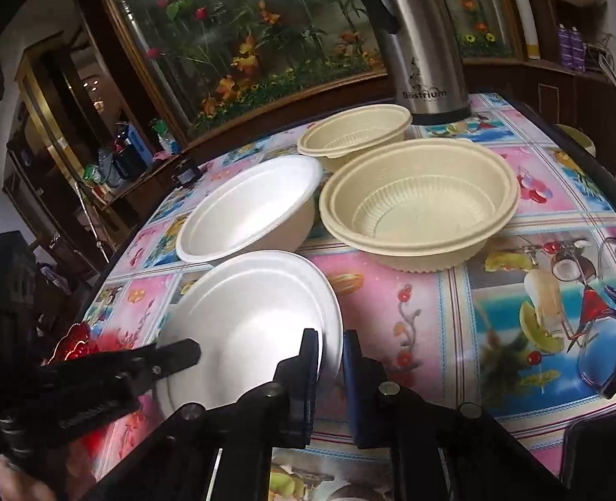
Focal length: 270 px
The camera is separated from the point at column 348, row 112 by 13.9 inches.
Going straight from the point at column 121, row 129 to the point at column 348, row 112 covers 76.3 inches.
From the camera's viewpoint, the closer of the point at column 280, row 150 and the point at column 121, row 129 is the point at column 280, row 150.
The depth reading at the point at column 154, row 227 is 19.6 inches.
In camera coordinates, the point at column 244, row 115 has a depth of 48.0 inches.
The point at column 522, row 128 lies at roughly 10.3 inches from the camera.
